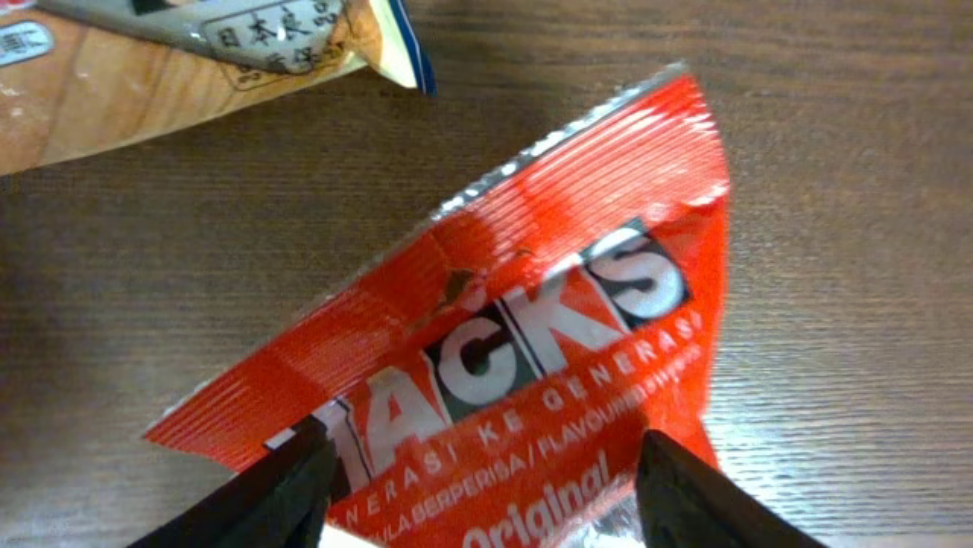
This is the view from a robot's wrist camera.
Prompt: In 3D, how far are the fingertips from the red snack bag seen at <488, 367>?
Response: Around 1.8 centimeters

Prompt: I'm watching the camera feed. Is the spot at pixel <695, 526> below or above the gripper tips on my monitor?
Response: Below

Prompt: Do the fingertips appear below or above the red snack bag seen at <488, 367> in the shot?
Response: Below

